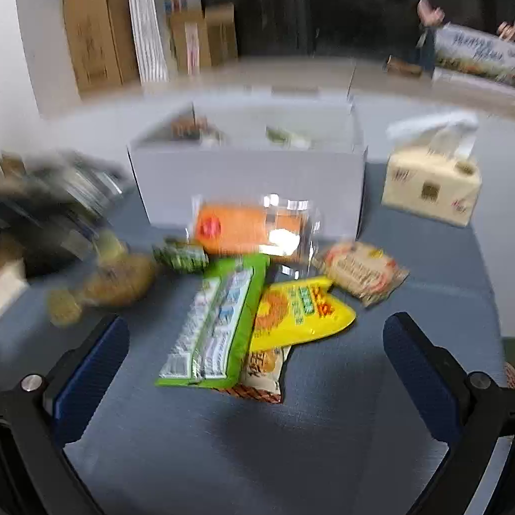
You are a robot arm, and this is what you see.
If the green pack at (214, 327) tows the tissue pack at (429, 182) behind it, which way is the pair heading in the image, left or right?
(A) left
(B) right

A

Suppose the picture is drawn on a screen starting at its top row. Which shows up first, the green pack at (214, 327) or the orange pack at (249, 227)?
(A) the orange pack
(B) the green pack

A

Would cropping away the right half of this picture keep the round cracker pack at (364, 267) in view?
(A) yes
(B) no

B

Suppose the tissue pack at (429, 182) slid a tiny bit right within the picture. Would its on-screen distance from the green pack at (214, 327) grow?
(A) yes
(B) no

A

